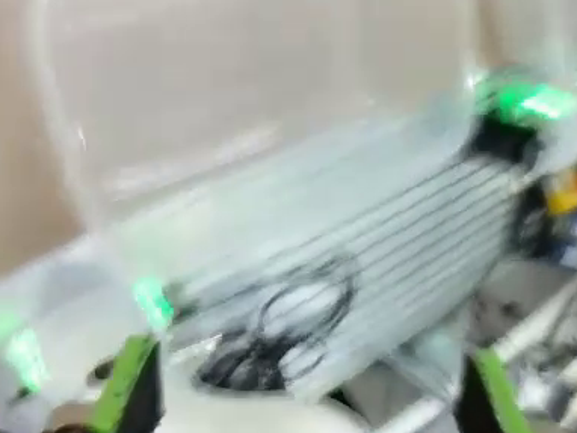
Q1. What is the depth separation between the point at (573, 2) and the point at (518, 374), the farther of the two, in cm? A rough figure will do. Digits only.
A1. 32

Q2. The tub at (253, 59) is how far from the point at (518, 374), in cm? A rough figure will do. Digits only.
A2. 86

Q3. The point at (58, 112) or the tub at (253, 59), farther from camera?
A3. tub at (253, 59)

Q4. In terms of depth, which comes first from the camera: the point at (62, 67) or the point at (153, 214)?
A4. point at (62, 67)

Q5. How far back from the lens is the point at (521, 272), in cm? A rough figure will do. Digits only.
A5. 104

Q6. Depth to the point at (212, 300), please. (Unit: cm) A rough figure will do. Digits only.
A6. 67

